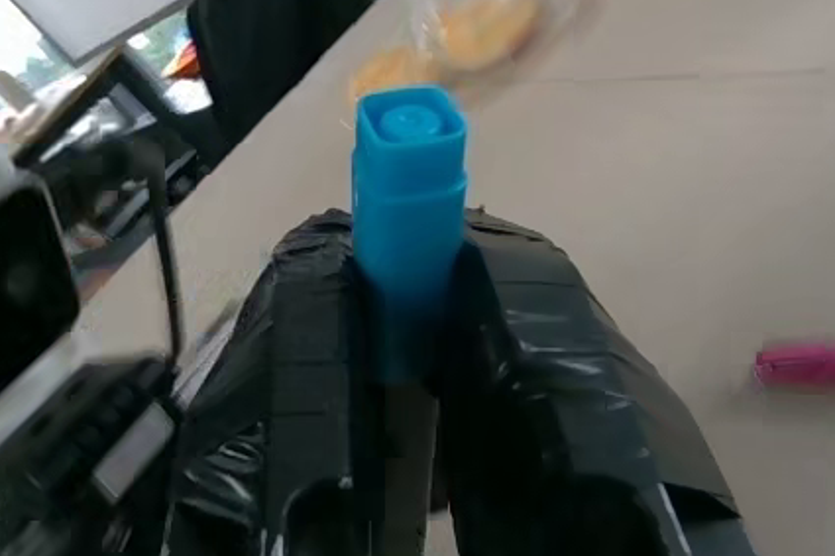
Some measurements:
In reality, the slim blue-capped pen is 11 mm wide.
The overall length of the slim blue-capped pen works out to 31 mm.
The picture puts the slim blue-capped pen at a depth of 73 mm.
